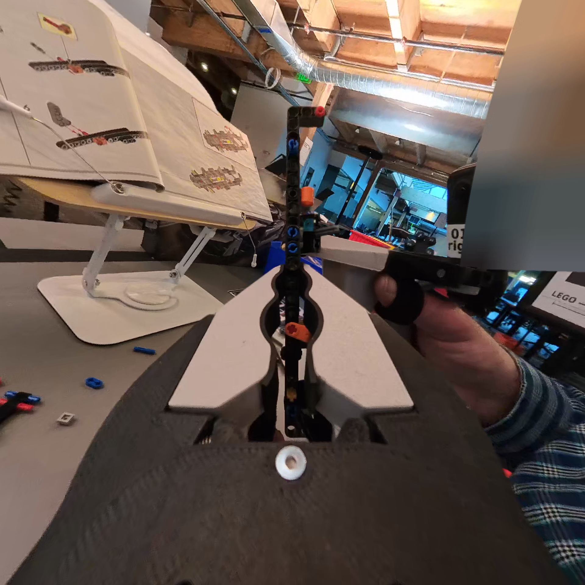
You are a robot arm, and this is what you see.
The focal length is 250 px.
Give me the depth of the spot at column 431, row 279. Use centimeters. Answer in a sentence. In camera coordinates, the spot at column 431, row 279 has a depth of 16.4 centimetres.
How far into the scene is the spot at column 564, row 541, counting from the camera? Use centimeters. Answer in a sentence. In this image, the depth of the spot at column 564, row 541 is roughly 13.4 centimetres.
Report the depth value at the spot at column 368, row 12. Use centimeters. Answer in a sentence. Measured from the camera, the spot at column 368, row 12 is 330.9 centimetres away.
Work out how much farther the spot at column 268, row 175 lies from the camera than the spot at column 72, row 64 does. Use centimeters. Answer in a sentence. The extra depth of the spot at column 268, row 175 over the spot at column 72, row 64 is 37.3 centimetres.
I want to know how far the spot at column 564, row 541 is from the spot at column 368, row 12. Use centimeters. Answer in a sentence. As the crow flies, the spot at column 564, row 541 to the spot at column 368, row 12 is 511.5 centimetres.
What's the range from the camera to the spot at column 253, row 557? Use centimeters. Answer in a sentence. The distance from the camera to the spot at column 253, row 557 is 3.8 centimetres.
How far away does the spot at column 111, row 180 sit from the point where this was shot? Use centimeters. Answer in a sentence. By my estimate, the spot at column 111, row 180 is 23.9 centimetres from the camera.
